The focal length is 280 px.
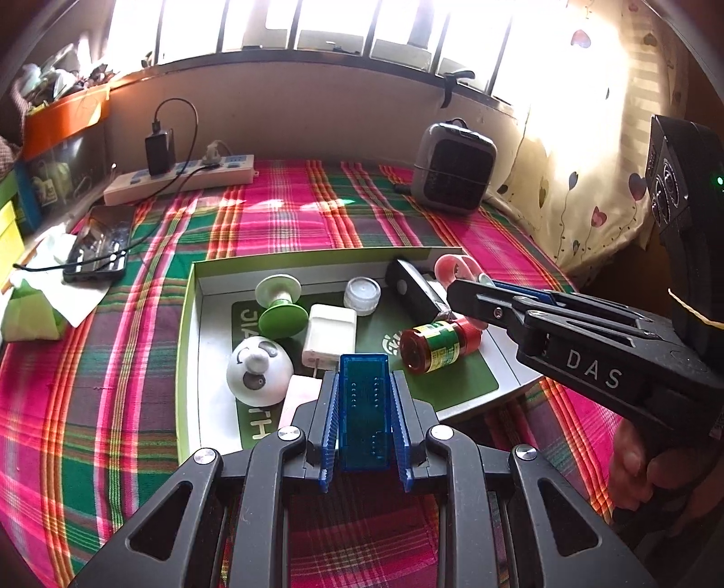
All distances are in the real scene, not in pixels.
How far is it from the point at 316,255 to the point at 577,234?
57.8 cm

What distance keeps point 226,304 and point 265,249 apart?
77 millimetres

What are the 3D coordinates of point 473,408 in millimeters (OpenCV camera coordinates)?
(62, 56, 140)

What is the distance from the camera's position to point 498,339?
0.741 feet

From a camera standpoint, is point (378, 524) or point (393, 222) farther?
point (393, 222)

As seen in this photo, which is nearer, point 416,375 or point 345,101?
point 416,375

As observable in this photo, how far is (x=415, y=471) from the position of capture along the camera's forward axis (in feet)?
0.215

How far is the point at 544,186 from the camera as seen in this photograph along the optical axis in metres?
0.482

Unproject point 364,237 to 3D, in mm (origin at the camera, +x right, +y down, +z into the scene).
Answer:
(3, -78, 301)

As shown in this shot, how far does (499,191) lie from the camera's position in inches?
22.13

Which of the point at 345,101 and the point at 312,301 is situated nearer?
the point at 312,301

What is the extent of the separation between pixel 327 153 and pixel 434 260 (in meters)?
0.368

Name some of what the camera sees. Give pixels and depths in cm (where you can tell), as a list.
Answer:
- black phone (100, 244)
- blue translucent block (364, 398): 10.8 cm

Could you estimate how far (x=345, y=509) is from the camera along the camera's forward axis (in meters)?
0.122

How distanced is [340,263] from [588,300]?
18.1 cm

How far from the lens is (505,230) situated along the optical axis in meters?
0.413

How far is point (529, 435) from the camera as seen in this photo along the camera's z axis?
168 mm

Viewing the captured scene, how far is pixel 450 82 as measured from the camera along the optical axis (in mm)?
399
